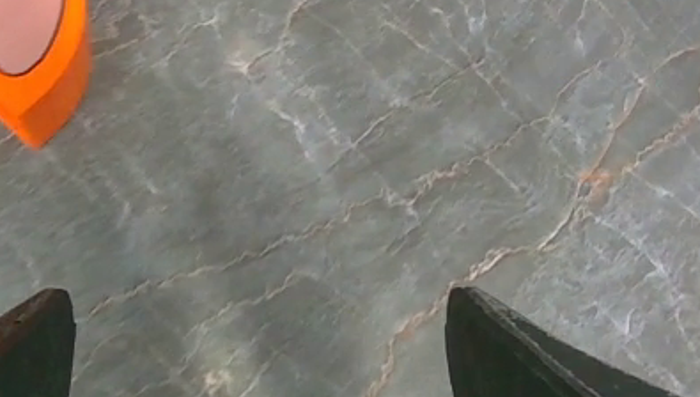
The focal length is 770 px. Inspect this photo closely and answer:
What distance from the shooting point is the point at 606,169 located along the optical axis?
22.8 centimetres

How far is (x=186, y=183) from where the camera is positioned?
19.4 centimetres

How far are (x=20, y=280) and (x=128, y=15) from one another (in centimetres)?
7.5

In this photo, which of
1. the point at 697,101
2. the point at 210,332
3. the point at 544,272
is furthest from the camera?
the point at 697,101

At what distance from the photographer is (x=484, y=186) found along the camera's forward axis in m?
0.22

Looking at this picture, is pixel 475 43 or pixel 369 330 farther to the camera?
pixel 475 43

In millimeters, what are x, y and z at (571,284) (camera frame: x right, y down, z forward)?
(60, 24, 218)

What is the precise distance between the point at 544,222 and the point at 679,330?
49mm

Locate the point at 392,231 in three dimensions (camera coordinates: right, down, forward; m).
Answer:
(0.011, 0.009, 0.207)

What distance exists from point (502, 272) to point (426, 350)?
0.03 meters

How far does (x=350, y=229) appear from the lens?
203mm

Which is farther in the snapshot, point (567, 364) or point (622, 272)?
point (622, 272)

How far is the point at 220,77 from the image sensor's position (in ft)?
0.66

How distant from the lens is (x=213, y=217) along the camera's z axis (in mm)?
194

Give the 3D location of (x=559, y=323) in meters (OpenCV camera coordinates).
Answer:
(0.056, 0.034, 0.215)

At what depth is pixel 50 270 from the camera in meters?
0.18

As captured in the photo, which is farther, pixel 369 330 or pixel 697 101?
pixel 697 101

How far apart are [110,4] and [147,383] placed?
99 mm

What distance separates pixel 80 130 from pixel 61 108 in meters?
0.01

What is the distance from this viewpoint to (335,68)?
211 millimetres

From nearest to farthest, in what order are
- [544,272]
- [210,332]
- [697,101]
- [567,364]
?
[567,364]
[210,332]
[544,272]
[697,101]

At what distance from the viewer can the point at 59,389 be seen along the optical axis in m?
0.12

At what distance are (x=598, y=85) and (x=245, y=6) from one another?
0.10m
